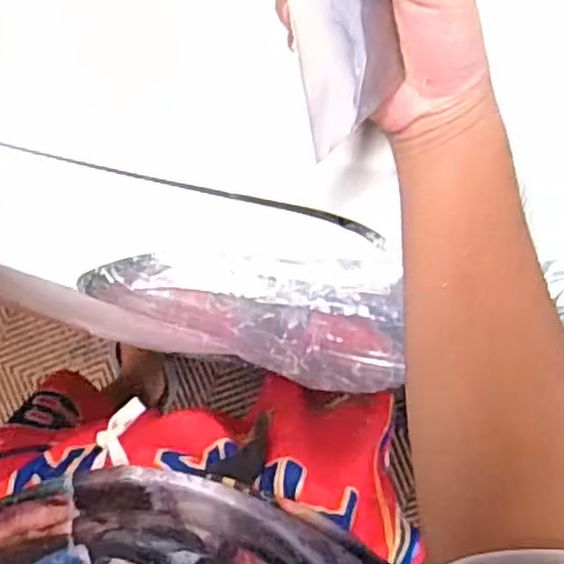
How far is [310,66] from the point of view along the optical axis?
279mm

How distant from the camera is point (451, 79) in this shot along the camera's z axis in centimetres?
34.1

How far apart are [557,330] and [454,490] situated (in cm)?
8.9

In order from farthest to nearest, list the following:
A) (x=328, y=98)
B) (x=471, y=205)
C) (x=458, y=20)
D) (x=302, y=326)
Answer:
1. (x=302, y=326)
2. (x=471, y=205)
3. (x=458, y=20)
4. (x=328, y=98)

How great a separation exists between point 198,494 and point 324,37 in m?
0.267

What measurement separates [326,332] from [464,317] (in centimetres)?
16.1

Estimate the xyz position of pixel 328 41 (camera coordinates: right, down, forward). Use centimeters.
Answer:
(2.0, -10.2, 28.9)

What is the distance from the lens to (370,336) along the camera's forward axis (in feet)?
1.608

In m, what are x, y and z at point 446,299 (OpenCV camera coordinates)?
(0.079, 0.008, 0.345)

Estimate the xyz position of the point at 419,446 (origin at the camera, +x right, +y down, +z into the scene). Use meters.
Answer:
(0.066, 0.078, 0.349)

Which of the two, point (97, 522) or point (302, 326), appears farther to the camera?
point (302, 326)

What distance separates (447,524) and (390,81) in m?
0.210

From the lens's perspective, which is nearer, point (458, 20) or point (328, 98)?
point (328, 98)

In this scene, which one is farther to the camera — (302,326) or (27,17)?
(302,326)

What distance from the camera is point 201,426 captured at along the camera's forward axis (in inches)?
22.16

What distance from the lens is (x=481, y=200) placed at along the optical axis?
1.170 ft

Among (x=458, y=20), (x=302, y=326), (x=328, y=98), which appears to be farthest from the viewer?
(x=302, y=326)

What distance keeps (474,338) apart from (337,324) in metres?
0.156

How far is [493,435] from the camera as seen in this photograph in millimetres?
323

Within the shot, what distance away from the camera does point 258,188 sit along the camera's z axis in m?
0.431

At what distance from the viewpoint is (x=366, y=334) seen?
490 millimetres

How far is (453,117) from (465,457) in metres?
0.165

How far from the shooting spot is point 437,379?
34.2cm
